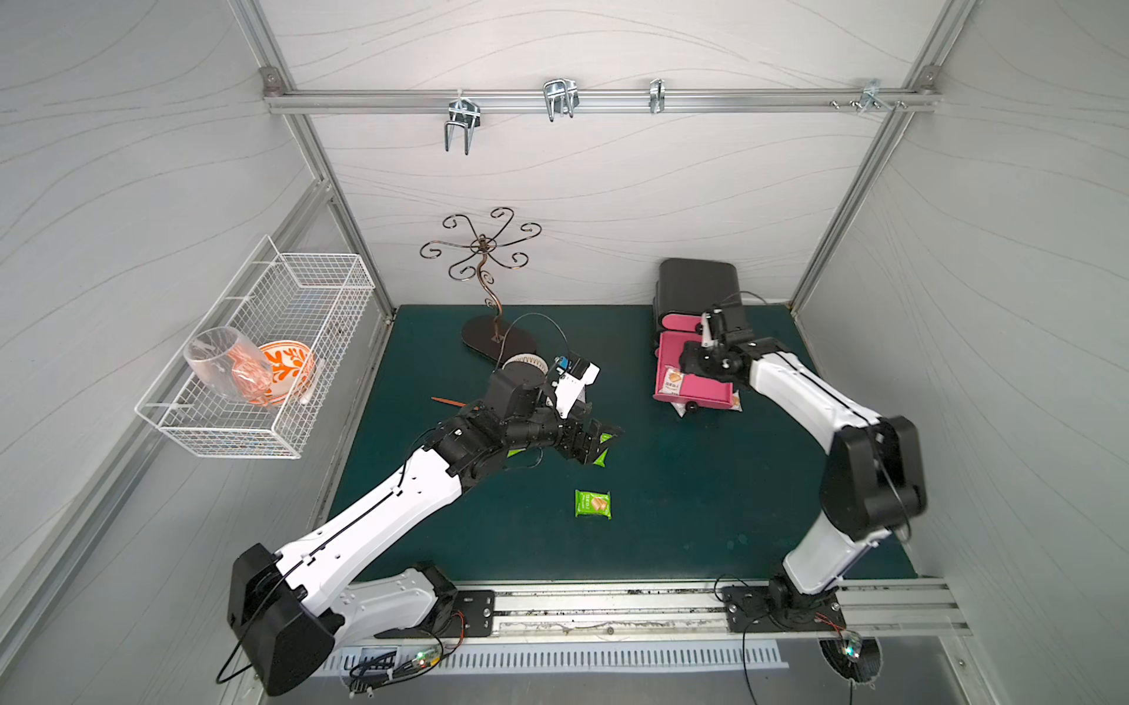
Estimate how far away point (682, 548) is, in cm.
82.4
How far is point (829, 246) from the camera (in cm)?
109.8
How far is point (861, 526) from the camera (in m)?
0.476
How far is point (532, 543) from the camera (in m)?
0.832
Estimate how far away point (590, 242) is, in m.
1.116
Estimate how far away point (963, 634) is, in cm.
74.3
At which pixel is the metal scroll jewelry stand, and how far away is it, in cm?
(495, 335), 114.0 cm
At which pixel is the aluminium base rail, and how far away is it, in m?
(611, 618), 0.753 m
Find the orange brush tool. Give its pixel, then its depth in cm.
(467, 406), 57.7 cm
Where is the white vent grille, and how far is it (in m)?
(767, 652), 0.720 m
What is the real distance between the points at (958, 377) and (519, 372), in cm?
77.3
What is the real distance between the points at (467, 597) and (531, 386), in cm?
47.1
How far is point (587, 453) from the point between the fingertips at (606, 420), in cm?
10.2
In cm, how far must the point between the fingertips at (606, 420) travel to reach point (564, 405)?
10.7
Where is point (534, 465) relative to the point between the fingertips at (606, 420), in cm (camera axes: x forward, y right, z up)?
-5.9, -11.2, -5.7
